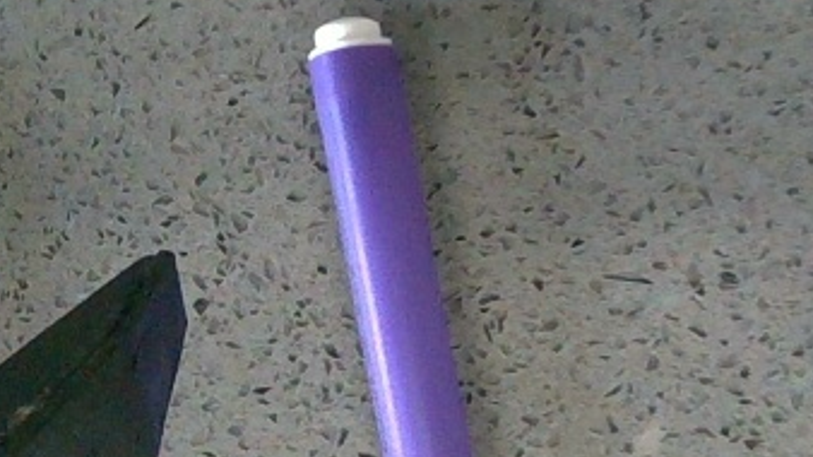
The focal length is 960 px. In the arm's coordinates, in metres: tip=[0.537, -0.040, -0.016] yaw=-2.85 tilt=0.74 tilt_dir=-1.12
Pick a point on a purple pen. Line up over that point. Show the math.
Purple pen: pixel (354, 66)
Where the gripper would land: (568, 296)
Gap right in the image ≈ -0.037 m
Gap up in the image ≈ 0.038 m
Image right, in the arm's axes = (cos(yaw), sin(yaw)) = (cos(-2.85), sin(-2.85)) = (-0.958, -0.287)
Image up, in the arm's axes = (-sin(yaw), cos(yaw)) = (0.287, -0.958)
Move = gap right * image right + gap up * image up = -0.037 * (-0.958, -0.287) + 0.038 * (0.287, -0.958) = (0.046, -0.026) m
Target = tip + move = (0.537, -0.040) + (0.046, -0.026) = (0.583, -0.066) m
Distance to move = sqrt(0.046^2 + (-0.026)^2) = 0.053 m
Lined up before the move (within 0.02 m)? 0.053 >= 0.02, so no
